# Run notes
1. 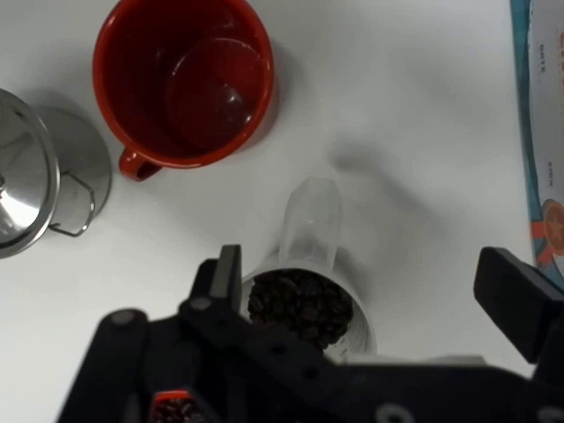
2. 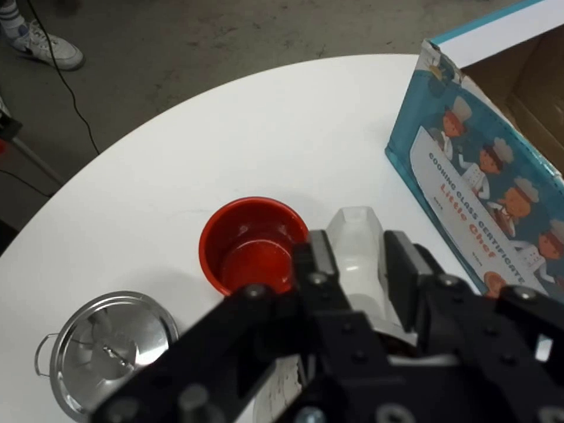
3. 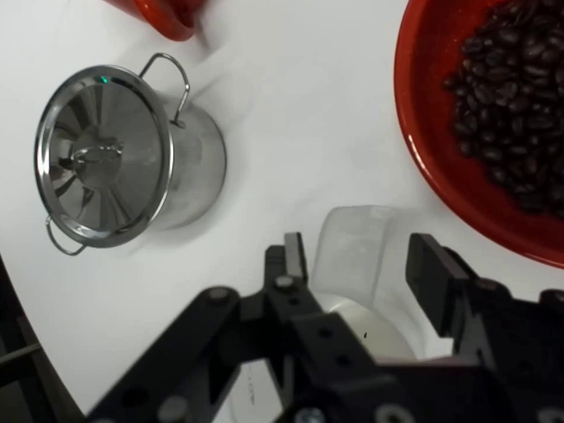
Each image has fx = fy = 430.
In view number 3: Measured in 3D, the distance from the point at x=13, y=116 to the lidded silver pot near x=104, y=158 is 17.7 centimeters.
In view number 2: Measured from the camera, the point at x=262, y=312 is 11.0 centimeters away.
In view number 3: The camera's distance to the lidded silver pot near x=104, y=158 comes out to 23.4 centimeters.
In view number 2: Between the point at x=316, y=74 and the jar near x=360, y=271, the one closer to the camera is the jar near x=360, y=271.
